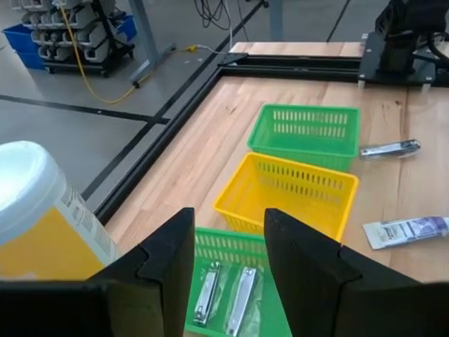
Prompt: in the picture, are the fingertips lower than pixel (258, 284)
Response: no

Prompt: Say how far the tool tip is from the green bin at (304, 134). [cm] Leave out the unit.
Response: 44.9

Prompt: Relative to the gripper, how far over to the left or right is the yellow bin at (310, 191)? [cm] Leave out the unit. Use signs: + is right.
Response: 13.7

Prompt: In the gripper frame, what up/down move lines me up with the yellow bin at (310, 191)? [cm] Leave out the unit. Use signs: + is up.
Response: -11.5

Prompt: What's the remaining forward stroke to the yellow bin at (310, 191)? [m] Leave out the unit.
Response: 0.292

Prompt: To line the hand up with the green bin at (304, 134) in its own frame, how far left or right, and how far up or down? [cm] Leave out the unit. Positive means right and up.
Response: [16.1, -6.3]

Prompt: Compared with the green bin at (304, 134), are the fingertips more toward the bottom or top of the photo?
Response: bottom

